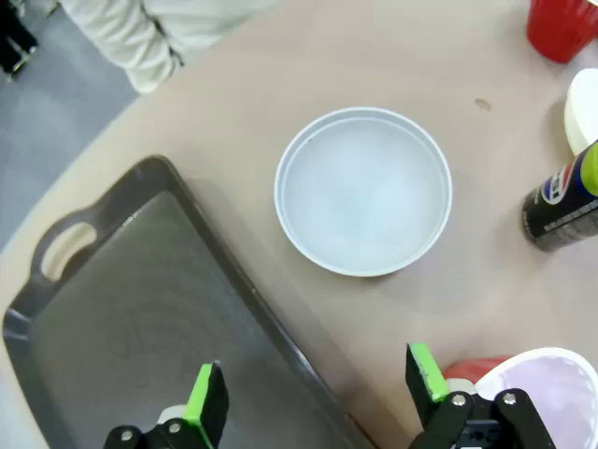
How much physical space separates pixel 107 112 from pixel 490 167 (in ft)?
5.792

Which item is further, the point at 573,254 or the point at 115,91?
the point at 115,91

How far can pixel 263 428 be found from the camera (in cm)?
22.2

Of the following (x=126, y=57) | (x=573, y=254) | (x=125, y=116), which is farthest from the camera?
(x=126, y=57)

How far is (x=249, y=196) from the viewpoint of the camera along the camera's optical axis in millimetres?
268

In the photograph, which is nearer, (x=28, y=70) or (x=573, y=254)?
(x=573, y=254)

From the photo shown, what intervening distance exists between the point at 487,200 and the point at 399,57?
0.151 metres

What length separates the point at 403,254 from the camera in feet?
0.721

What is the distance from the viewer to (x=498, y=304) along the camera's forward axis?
0.711 ft

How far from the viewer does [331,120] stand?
21.9 centimetres

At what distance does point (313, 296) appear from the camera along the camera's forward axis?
0.796 ft

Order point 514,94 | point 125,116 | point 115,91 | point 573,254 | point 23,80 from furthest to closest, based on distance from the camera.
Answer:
point 23,80 > point 115,91 > point 125,116 > point 514,94 > point 573,254

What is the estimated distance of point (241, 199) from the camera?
0.883 ft

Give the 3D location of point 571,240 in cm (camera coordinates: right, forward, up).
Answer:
(18.3, 17.6, -0.7)

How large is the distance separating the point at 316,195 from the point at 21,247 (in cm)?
35.5

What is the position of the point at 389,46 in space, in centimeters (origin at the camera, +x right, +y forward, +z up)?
(8.5, 28.0, 17.3)

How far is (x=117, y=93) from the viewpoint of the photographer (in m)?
1.499

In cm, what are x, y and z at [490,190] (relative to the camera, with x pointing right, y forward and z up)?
(15.0, 23.6, 3.1)

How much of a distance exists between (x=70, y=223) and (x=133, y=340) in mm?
122

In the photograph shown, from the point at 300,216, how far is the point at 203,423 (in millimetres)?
157

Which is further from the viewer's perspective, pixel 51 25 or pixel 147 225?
pixel 51 25

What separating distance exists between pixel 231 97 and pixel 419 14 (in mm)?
211

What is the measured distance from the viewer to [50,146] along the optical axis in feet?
4.982
